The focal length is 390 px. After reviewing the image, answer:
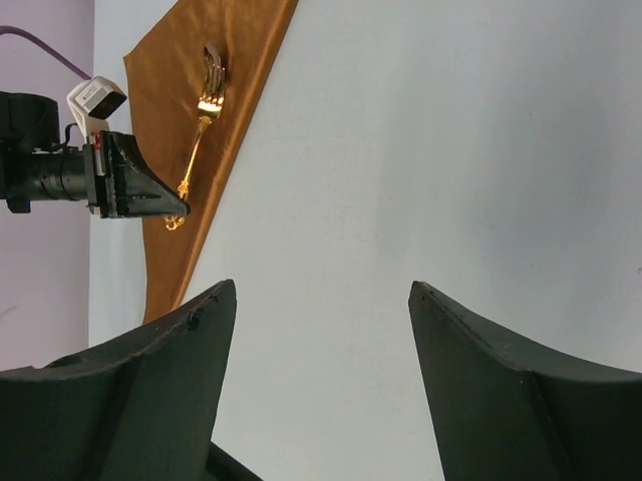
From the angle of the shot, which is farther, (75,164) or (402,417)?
(75,164)

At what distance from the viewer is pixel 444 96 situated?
287mm

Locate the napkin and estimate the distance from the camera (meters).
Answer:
[166, 80], 0.539 meters

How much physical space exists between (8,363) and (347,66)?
0.786 meters

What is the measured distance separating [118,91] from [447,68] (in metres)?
0.376

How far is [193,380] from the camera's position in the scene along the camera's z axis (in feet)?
0.333

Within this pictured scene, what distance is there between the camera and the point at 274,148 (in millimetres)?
406

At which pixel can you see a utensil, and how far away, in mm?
(201, 125), 483 mm

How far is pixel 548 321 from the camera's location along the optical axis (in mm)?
247

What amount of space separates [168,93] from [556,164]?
1.617 ft

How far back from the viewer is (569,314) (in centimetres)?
24.0

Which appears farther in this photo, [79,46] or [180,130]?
[79,46]

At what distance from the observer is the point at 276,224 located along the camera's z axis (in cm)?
40.6

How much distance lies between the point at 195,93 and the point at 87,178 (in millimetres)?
166

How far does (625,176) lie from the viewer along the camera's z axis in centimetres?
22.0

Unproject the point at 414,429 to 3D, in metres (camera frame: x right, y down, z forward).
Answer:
(0.071, 0.149, 0.311)

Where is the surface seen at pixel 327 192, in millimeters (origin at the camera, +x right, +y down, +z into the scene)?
(2, -46, 362)

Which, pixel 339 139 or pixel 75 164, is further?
pixel 75 164

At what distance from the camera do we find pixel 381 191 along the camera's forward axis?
32.4cm
